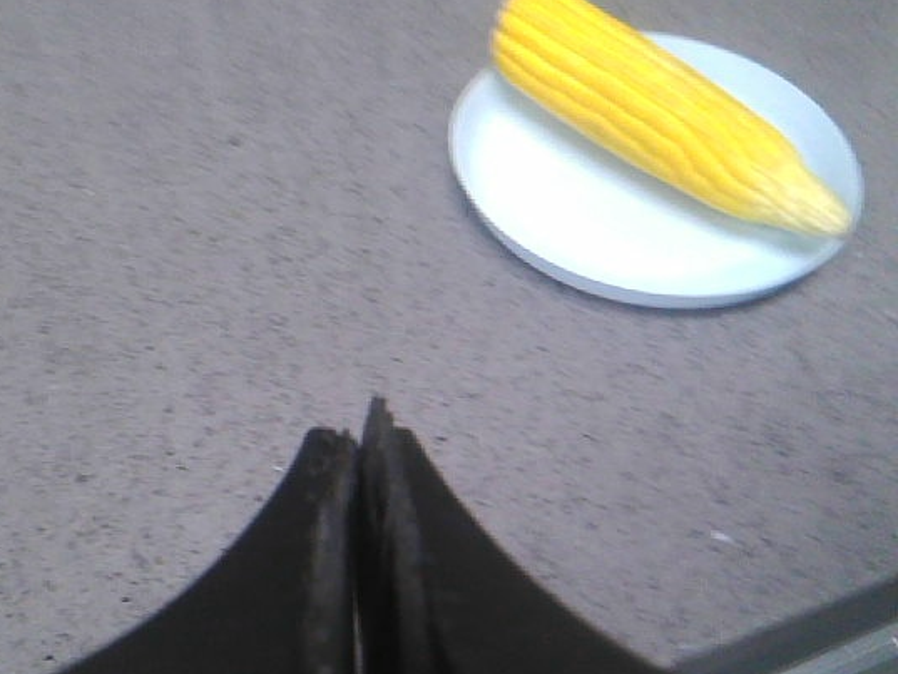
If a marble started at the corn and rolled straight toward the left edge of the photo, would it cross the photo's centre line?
Yes.
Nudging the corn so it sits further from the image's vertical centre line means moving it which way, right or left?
Right.
